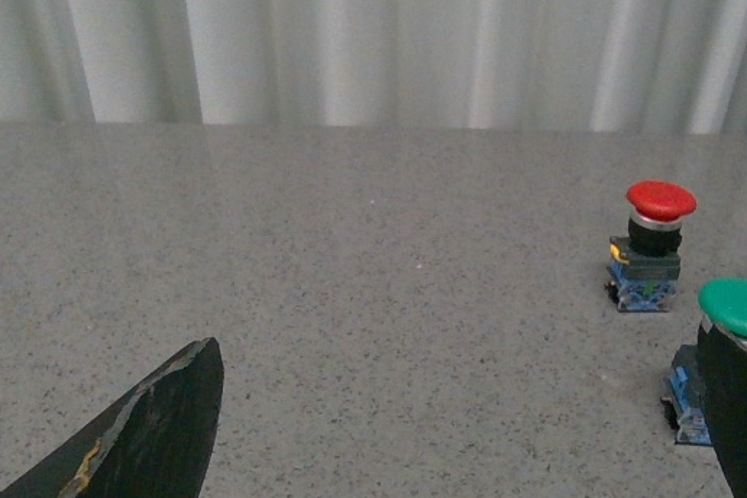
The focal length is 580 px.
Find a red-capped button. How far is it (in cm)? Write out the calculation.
Pixel: (660, 200)
Endpoints: (630, 201), (695, 201)
Size in the image = 695 - 630 = 65 px
Actual size ≈ 3.7 cm
Depth = focal length * actual size / size in the image = 580 * 3.7 / 65 = 33.0 cm
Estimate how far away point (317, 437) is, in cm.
27.8
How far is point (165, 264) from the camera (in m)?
0.41
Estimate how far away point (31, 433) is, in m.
0.28
